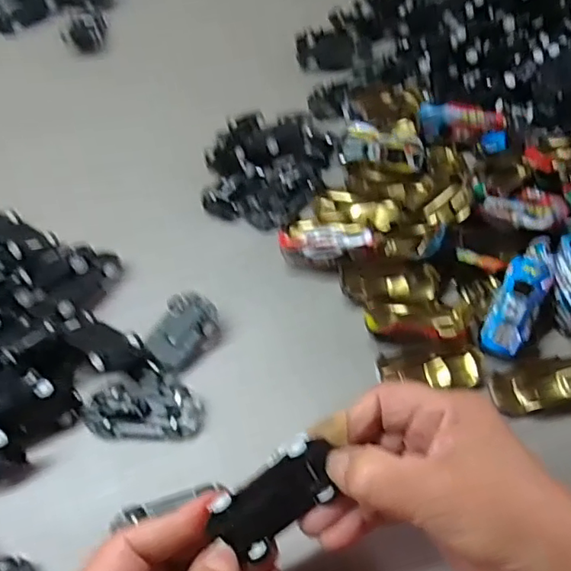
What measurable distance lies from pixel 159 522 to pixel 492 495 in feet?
0.450

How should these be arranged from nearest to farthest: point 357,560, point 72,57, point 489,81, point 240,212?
point 357,560 → point 240,212 → point 489,81 → point 72,57

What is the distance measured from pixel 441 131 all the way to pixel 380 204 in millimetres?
85

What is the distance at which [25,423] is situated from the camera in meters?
0.333

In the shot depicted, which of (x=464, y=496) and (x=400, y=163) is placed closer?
(x=464, y=496)

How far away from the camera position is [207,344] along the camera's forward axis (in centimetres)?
36.5

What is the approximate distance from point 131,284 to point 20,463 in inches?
5.26

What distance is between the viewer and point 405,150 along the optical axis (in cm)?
42.6

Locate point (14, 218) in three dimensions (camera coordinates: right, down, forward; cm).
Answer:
(-19.1, -4.6, 43.1)

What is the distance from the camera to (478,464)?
21.4 cm

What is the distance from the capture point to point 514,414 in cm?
32.2

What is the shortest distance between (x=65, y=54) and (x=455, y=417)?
0.489 meters

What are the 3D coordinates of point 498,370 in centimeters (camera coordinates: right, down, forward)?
(12.8, 5.1, 33.0)

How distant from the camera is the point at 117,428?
0.335 metres

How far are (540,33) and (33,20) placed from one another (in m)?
0.457

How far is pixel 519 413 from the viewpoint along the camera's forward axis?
32.2cm

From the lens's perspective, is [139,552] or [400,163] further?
[400,163]

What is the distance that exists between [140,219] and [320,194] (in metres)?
0.153

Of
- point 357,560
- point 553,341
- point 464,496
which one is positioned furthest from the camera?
point 553,341

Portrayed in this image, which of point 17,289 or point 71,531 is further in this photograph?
point 17,289

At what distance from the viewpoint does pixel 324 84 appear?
1.588 feet

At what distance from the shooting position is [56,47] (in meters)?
0.560

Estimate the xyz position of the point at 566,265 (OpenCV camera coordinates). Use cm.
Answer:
(17.8, -1.3, 34.9)
